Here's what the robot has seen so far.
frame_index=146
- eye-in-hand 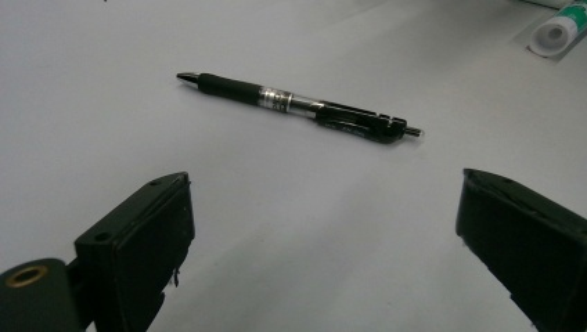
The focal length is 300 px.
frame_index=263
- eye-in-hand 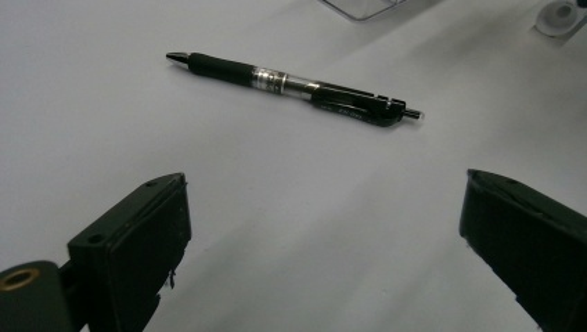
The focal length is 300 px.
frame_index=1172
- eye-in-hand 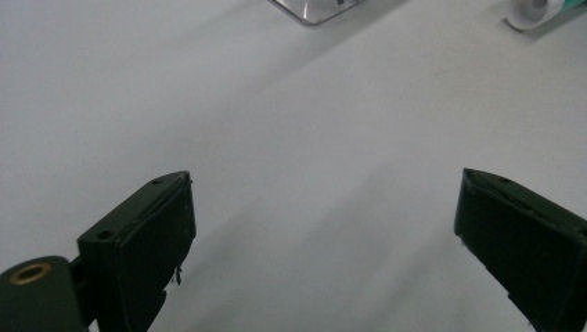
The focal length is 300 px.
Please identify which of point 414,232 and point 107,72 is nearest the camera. point 414,232
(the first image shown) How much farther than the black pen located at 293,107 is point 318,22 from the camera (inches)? 2.7
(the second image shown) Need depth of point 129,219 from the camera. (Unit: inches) 2.5
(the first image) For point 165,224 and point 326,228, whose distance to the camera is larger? point 326,228
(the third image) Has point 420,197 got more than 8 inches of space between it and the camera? No
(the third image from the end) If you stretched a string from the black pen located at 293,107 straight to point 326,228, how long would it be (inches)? 3.0
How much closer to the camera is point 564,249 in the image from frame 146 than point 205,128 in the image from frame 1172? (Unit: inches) 3.4
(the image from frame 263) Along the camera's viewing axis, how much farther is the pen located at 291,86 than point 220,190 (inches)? 1.2
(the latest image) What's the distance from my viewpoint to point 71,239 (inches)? 4.6
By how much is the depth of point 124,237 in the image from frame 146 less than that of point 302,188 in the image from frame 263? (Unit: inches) 3.2
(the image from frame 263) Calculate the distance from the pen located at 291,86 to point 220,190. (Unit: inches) 2.8
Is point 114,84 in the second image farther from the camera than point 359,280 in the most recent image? Yes
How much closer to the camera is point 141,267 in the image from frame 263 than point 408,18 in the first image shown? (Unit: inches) 7.6
